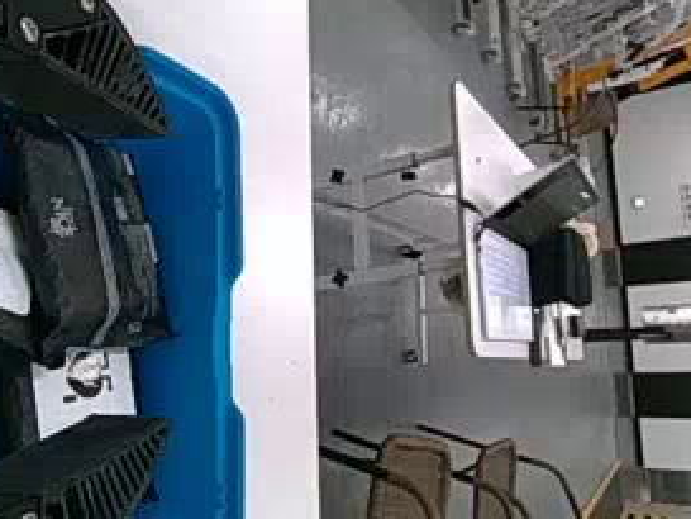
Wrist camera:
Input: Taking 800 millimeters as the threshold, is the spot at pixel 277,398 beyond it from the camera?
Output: no
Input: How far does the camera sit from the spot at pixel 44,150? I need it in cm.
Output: about 29.3 centimeters
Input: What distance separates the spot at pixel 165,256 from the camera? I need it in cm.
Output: about 36.1 centimeters
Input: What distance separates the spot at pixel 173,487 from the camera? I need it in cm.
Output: about 33.5 centimeters
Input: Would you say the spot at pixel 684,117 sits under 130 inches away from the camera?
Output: no
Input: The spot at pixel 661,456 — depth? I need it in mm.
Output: about 7731 millimeters
